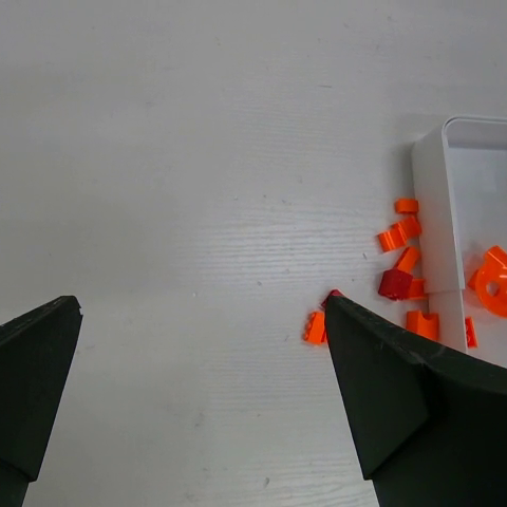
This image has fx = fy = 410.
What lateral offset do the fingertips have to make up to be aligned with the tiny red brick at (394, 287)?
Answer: 14.2 centimeters to the right
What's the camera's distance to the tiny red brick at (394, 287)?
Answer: about 31.3 centimeters
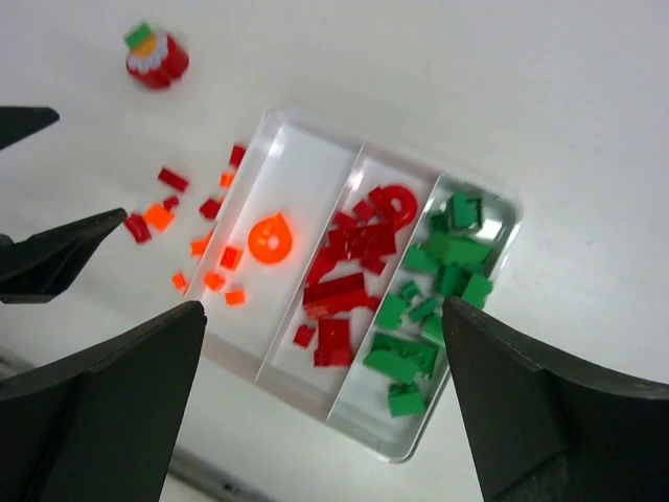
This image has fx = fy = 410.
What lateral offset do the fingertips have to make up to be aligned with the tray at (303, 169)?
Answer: 2.9 centimeters to the left
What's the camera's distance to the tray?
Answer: about 44.3 centimeters
